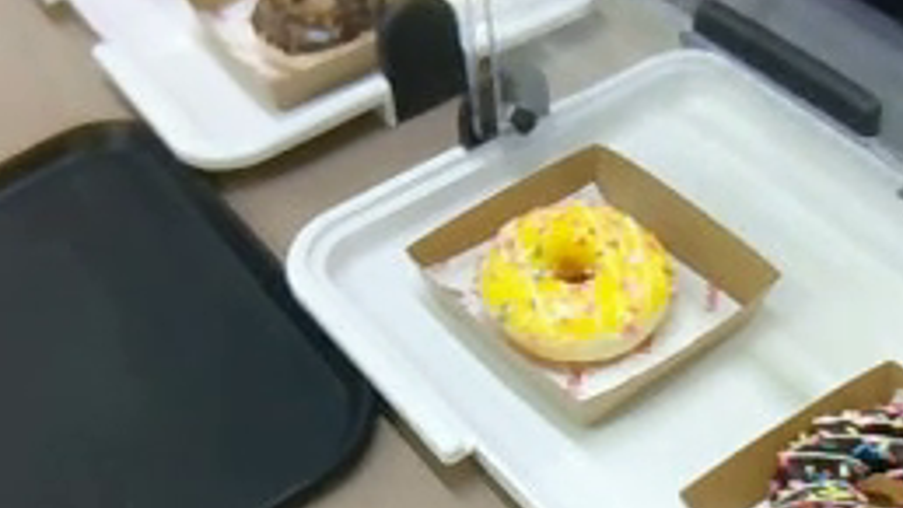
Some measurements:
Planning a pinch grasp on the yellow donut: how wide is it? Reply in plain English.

Around 0.091 meters, I'd say.

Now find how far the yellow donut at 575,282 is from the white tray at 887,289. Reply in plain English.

Straight line: 0.161 meters.

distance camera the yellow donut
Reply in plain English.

About 0.628 meters.

